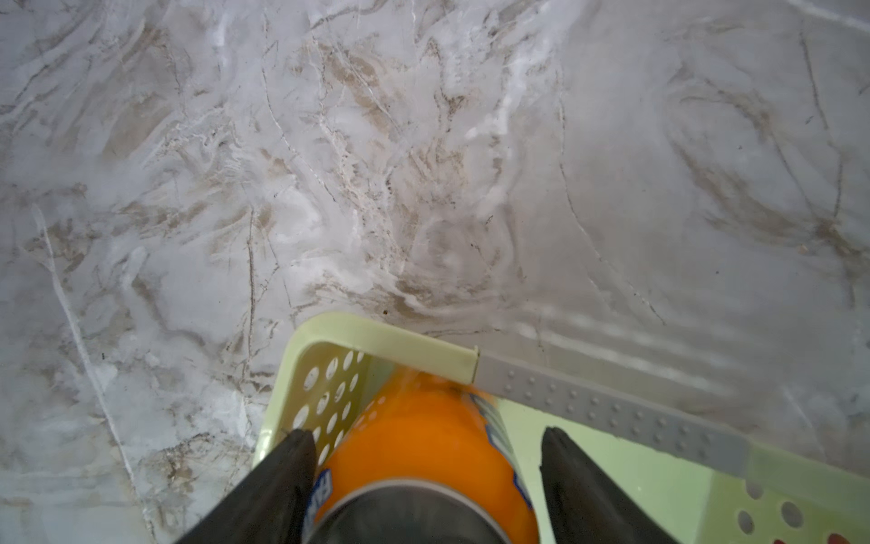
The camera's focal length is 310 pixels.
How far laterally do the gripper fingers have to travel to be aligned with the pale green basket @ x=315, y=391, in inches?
1.9 left
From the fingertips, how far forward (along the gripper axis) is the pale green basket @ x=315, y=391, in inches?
1.1
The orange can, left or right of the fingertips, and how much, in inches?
0.1 left
